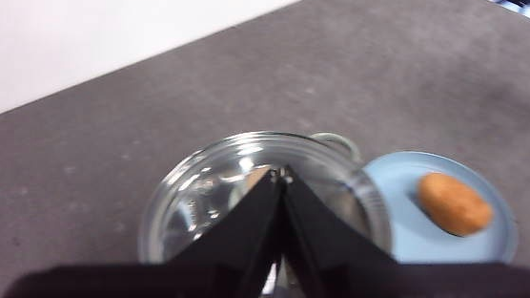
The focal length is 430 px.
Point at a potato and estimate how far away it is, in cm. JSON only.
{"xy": [455, 202], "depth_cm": 53.4}
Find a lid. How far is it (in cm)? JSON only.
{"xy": [198, 192], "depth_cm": 46.7}
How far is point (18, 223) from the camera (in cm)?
58.5
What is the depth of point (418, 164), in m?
0.633
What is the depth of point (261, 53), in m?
0.880
